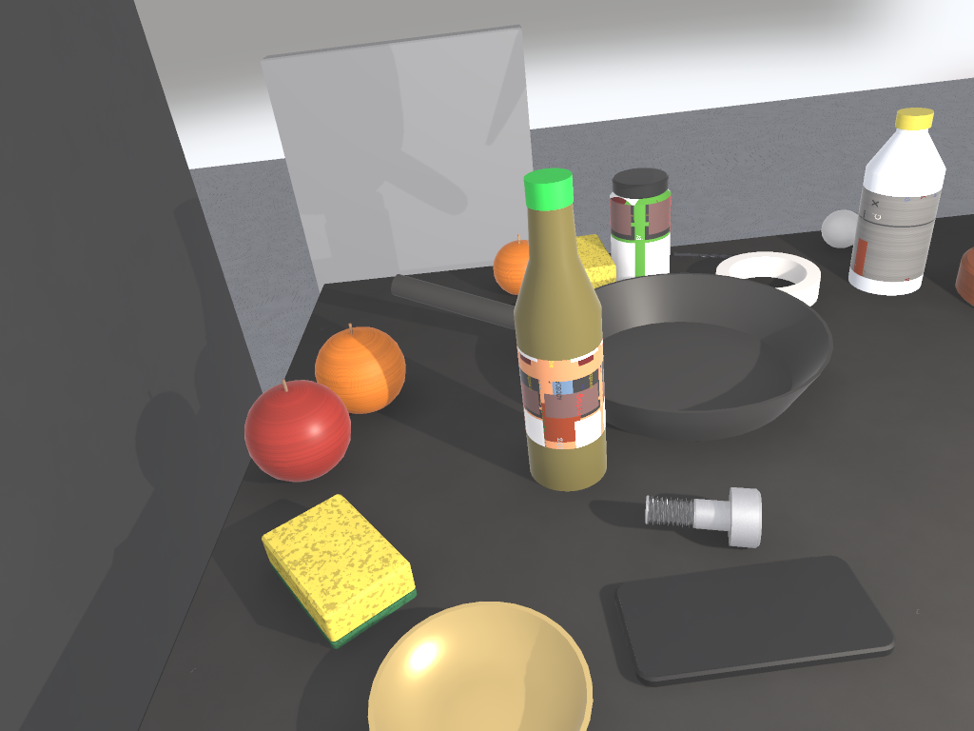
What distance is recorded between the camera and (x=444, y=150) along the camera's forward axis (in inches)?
78.36

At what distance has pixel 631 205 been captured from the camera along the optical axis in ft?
2.488

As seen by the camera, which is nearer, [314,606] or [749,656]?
[749,656]

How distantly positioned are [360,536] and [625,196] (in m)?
0.455

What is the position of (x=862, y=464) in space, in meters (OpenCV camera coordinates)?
(0.275, 0.073, 0.539)

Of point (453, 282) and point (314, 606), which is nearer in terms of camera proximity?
point (314, 606)

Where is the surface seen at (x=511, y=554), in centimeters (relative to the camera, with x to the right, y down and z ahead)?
(1.7, 12.9, 50.3)

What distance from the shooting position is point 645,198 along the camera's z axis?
29.76 inches

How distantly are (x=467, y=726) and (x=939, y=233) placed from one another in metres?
0.782

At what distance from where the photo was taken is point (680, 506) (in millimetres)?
488

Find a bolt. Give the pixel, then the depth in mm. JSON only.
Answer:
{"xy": [715, 515], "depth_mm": 478}

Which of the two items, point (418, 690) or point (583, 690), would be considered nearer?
point (583, 690)

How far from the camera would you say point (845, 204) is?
3.230 m

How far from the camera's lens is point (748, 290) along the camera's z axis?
2.317 ft

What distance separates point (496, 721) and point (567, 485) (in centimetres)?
19.0

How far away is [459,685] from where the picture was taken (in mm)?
417

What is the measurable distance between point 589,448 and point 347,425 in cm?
19.2

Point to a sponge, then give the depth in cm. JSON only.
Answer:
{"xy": [340, 569], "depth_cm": 46.7}

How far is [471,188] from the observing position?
2.046 meters
